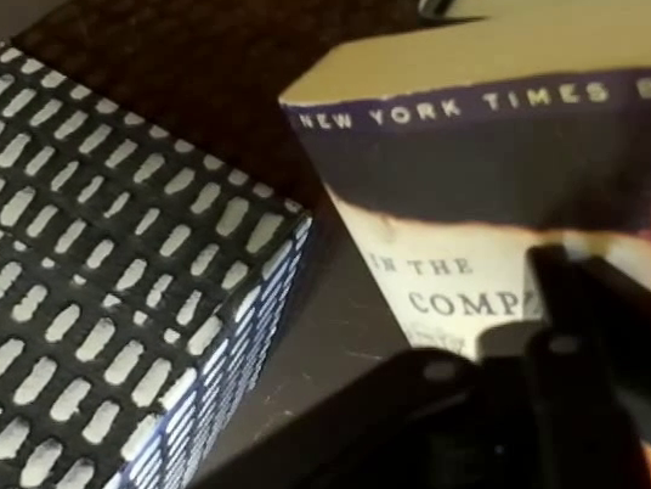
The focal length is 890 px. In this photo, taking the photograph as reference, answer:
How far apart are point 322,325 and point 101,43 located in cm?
12.0

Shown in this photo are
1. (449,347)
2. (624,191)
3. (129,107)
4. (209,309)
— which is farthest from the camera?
(129,107)

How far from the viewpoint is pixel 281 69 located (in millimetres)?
241

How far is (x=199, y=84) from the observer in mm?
261

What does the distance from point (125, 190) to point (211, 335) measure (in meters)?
0.052

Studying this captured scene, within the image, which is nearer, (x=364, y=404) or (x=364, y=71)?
(x=364, y=404)

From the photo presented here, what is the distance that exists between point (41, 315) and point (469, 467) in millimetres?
148

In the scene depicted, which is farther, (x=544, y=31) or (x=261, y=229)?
(x=261, y=229)

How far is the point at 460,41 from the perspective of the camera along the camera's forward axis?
16.6cm

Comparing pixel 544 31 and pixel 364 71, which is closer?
pixel 544 31

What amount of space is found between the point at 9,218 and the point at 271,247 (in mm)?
71

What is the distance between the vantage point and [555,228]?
0.528 ft

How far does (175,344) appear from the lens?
0.241 meters

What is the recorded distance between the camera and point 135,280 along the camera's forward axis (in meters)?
0.248

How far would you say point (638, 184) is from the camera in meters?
0.144

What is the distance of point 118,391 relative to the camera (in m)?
0.231

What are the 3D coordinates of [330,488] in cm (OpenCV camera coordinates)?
(0.1, 2.6, 9.8)

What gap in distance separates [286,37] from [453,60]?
82 millimetres

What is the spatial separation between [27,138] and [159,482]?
10.6cm

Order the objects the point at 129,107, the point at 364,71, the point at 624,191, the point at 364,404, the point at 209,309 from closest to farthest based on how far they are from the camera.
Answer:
the point at 364,404, the point at 624,191, the point at 364,71, the point at 209,309, the point at 129,107

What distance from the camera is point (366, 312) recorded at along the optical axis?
301 mm

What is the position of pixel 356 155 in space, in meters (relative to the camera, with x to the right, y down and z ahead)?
(0.006, -0.018, 0.177)

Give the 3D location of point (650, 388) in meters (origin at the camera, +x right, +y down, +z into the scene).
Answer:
(0.047, 0.021, 0.127)
